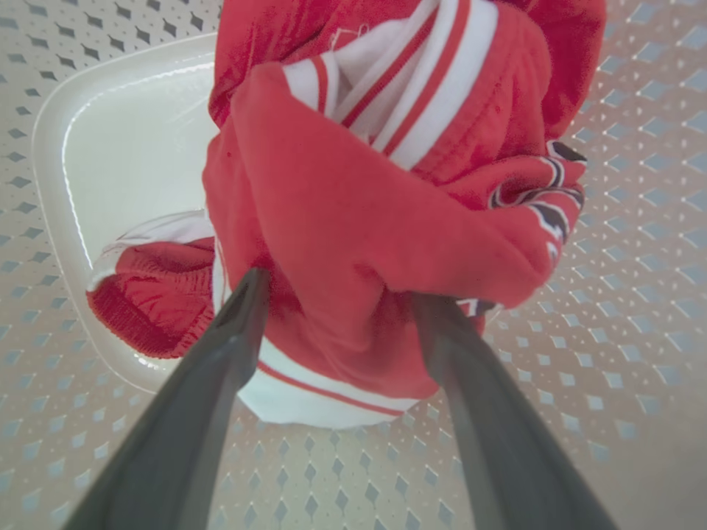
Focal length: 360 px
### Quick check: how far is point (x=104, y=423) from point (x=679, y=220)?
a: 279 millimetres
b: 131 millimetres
a

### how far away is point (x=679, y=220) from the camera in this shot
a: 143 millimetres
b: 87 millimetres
a

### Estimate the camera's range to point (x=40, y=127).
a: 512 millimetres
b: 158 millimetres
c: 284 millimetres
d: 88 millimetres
b

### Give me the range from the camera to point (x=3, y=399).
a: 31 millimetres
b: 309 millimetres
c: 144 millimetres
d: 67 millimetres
c

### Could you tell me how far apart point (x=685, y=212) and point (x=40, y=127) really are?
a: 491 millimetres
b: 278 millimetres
b

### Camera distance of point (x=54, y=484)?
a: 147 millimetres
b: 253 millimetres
a

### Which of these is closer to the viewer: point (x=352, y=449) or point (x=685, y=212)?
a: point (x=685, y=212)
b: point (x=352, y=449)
a

